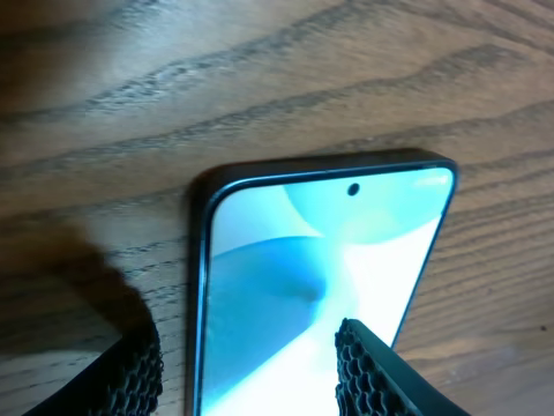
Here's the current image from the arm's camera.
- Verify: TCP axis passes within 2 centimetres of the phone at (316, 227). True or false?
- false
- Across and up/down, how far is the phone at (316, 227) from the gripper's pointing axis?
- 2.1 centimetres right; 2.9 centimetres up
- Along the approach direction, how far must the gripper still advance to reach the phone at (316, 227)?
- around 0.7 centimetres
